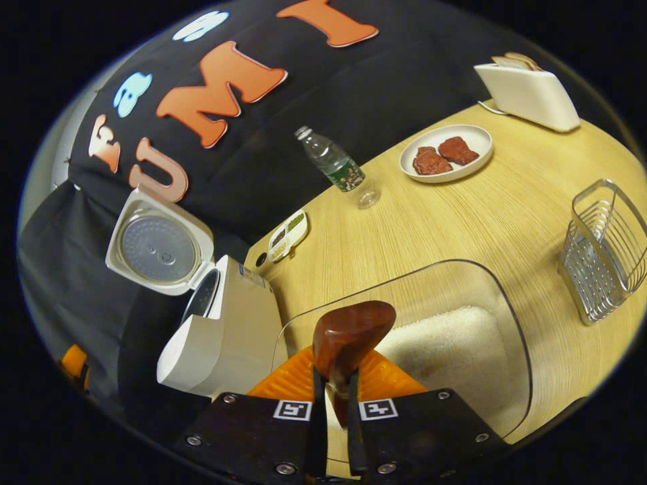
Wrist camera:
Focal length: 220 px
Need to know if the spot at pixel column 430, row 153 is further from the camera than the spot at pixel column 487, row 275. yep
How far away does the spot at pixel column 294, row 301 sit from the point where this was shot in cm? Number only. 41.5
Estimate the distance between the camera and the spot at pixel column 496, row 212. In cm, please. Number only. 21.5
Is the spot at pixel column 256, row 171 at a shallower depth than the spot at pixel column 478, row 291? nope
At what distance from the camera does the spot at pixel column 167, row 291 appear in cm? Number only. 44.6
